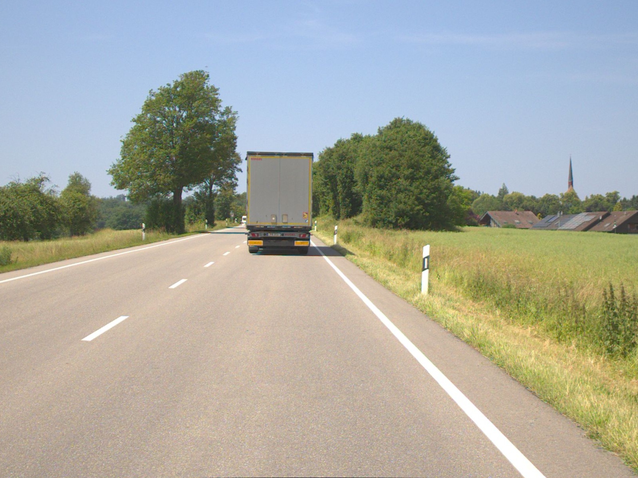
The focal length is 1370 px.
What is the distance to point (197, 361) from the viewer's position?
1432cm

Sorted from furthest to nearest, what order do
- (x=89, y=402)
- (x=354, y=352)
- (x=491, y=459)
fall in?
(x=354, y=352)
(x=89, y=402)
(x=491, y=459)

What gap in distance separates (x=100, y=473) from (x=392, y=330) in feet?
34.1

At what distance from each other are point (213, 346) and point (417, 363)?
274 centimetres

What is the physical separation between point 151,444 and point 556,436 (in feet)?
9.27

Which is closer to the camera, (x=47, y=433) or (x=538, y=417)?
(x=47, y=433)

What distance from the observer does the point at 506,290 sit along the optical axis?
26.7 metres

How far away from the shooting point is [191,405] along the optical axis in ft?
35.8

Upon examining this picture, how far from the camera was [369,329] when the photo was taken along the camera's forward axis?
18579 mm

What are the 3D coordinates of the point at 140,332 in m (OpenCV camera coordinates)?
(-2.30, 1.19, 17.60)

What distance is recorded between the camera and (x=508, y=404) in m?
11.2

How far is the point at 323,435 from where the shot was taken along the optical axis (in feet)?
31.2

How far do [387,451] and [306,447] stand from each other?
1.80 feet

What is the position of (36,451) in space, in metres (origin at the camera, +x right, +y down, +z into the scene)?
(-1.81, 1.35, 8.75)

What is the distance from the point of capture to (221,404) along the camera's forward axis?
11.0m

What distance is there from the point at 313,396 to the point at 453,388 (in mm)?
1396

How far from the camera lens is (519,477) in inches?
320

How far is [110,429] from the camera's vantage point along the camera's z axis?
32.0 ft

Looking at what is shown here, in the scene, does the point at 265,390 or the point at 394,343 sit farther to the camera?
the point at 394,343

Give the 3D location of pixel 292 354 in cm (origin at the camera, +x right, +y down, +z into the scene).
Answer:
(-29, 127, 1510)

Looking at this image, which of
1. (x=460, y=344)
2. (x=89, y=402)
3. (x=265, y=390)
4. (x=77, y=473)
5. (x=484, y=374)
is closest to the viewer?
(x=77, y=473)

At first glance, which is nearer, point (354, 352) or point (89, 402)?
point (89, 402)

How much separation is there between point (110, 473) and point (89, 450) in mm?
804
